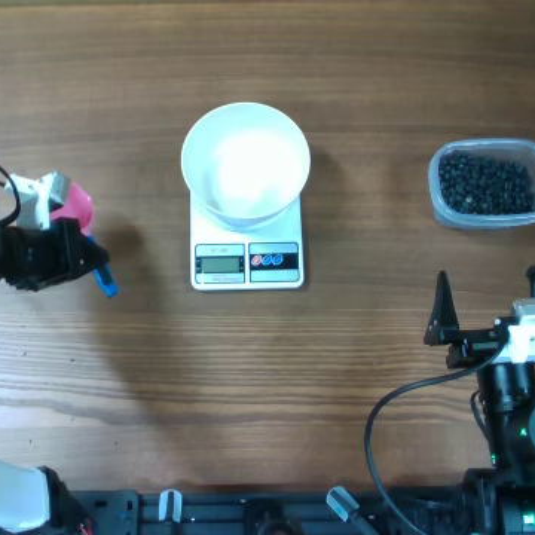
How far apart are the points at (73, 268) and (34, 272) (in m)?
0.044
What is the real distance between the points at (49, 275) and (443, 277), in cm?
43.6
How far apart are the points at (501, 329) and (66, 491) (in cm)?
48.3
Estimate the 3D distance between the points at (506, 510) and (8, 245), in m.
0.558
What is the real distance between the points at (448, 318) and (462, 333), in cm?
2.1
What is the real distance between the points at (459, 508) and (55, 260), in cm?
51.2
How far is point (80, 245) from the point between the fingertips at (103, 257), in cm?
4.2
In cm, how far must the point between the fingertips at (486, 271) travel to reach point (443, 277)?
5.2
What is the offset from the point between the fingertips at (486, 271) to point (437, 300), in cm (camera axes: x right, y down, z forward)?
-5.4, 3.2, -0.1
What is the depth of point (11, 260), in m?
0.727
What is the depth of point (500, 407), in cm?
66.9
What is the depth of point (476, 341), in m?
0.680
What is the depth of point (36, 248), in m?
0.747
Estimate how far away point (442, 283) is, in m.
0.727
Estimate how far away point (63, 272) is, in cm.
75.7
